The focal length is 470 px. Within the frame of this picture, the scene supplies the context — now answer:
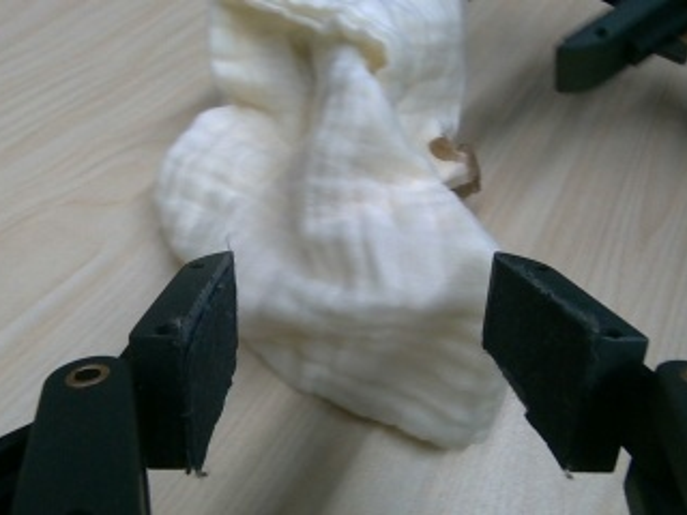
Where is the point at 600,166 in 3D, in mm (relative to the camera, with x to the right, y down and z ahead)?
(121, -43, 224)

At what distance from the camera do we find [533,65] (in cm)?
26.3

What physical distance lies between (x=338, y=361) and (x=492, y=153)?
0.440 ft

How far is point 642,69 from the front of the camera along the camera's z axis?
0.925 ft

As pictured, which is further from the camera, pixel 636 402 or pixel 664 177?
pixel 664 177

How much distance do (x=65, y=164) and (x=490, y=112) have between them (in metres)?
0.190

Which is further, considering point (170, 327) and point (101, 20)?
point (101, 20)

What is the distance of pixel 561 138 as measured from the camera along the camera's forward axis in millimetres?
231

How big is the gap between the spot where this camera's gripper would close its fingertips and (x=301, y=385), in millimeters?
42

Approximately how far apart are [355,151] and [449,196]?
2.4 centimetres

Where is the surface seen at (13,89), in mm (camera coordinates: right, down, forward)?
(-136, -69, 184)

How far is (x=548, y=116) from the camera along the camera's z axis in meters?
0.238

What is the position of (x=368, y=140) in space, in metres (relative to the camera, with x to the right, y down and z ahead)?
(0.005, -0.026, 0.105)

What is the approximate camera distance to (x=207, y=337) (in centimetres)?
7.5

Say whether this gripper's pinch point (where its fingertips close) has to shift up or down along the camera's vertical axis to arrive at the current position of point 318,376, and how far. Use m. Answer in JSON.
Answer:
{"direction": "down", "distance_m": 0.027}

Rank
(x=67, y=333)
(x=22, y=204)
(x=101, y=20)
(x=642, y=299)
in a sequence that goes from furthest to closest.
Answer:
(x=101, y=20), (x=642, y=299), (x=22, y=204), (x=67, y=333)

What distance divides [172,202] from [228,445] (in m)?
0.076

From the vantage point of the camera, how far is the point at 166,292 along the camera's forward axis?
0.257 feet

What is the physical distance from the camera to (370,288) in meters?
0.115

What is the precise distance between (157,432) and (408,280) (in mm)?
56

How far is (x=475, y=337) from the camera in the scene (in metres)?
0.103

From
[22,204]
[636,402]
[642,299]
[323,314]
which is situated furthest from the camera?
[642,299]

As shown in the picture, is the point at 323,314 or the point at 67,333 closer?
the point at 323,314

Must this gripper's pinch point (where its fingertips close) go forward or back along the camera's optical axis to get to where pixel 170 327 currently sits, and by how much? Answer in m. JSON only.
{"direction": "back", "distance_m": 0.046}

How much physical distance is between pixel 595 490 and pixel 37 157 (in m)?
0.219

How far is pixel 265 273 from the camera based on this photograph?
11.4cm

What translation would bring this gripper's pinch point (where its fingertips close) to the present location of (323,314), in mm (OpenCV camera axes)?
(-9, 6, 0)
